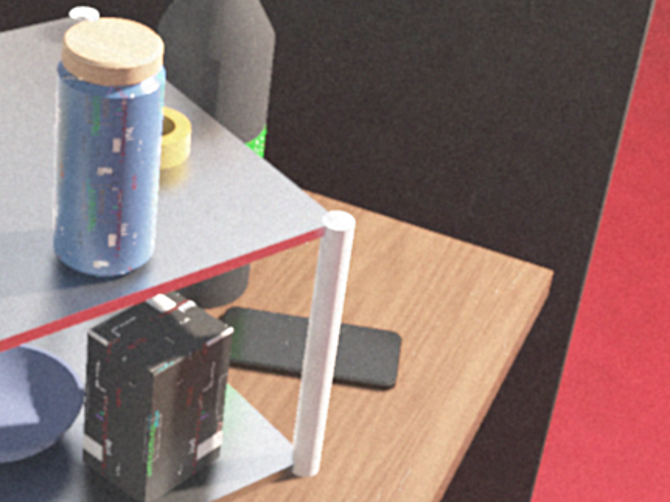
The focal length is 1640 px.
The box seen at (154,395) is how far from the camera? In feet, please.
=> 3.6 feet.
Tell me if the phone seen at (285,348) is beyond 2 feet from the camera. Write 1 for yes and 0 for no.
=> 1
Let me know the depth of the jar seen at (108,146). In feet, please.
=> 3.1 feet.
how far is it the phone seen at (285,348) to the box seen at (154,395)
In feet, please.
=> 0.8 feet.
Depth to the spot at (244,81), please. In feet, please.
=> 4.0 feet.
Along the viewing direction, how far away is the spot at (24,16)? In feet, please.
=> 5.6 feet.
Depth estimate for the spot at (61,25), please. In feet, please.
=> 4.1 feet.
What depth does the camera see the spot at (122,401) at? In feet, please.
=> 3.6 feet.
